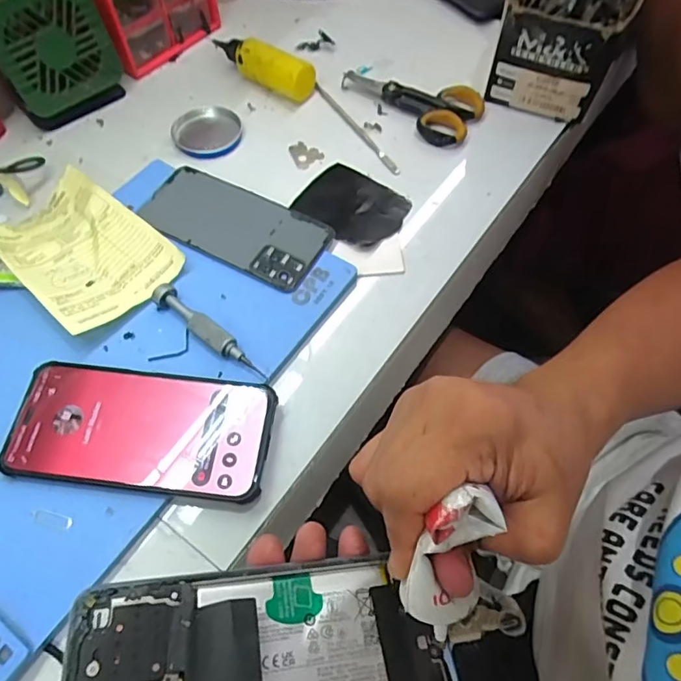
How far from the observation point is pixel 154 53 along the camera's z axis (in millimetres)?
570

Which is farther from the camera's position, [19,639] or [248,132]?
[248,132]

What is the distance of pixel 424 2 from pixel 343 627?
67.3cm

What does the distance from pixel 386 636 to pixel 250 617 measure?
0.212 feet

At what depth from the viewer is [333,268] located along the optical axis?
0.41m

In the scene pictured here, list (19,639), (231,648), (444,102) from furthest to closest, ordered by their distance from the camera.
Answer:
(444,102) > (19,639) > (231,648)

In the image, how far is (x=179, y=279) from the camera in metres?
0.40

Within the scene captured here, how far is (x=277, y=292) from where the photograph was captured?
1.306ft

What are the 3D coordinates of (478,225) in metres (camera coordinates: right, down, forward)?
(0.116, -0.097, 0.436)

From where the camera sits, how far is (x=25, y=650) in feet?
0.92

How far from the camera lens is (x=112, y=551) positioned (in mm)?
307

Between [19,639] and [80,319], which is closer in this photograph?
[19,639]

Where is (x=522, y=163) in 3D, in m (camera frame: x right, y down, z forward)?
(0.171, -0.166, 0.488)

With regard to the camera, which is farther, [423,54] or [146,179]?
[423,54]

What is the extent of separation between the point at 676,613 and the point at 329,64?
58.9 centimetres

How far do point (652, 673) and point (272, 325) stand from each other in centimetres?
29.3

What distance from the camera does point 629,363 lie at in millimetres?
282

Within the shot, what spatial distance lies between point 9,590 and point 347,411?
0.22m

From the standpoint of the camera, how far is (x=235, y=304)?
0.39 metres

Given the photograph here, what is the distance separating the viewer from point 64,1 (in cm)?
45.4

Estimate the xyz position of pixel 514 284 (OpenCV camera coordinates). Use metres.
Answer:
(0.307, -0.099, 0.919)

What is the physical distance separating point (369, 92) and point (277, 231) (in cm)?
20.6

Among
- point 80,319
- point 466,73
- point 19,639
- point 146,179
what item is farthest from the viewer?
point 466,73
